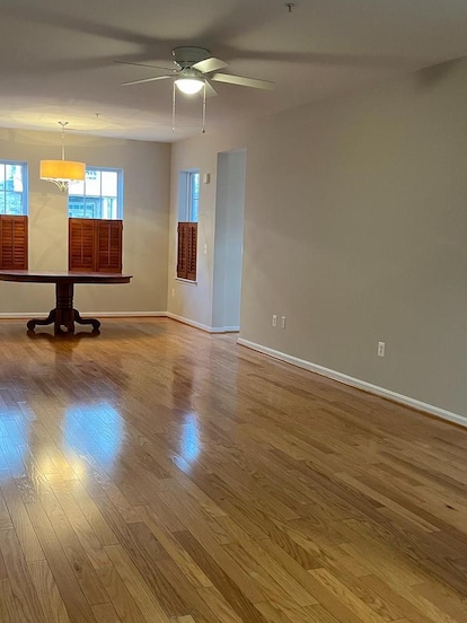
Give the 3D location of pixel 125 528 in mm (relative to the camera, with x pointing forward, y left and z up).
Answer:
(2728, 449, -906)

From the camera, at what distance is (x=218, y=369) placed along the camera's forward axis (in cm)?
619

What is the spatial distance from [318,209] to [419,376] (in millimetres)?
1944

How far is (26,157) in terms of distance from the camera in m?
8.82

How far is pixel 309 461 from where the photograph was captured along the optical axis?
3.70 metres

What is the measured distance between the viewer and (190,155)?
29.5ft

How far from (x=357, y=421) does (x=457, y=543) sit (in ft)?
6.05

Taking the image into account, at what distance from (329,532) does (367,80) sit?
380cm

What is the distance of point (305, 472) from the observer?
3510mm

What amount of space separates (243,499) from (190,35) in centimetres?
292

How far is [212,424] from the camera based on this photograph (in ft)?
14.3

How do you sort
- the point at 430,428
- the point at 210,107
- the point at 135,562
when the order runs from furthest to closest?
the point at 210,107
the point at 430,428
the point at 135,562

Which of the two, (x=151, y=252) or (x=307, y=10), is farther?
(x=151, y=252)

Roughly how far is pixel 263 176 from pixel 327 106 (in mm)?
1281

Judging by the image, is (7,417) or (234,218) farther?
(234,218)

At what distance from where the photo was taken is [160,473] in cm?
340

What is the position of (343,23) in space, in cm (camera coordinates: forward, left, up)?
(391, -64, 168)

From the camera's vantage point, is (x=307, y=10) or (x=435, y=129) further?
(x=435, y=129)

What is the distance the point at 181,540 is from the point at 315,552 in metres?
0.54

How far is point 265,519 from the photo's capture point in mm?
2883

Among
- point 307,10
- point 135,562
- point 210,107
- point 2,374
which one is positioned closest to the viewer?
point 135,562

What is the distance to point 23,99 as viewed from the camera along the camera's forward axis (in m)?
6.68

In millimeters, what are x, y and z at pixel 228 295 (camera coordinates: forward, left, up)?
(8485, 66, 205)
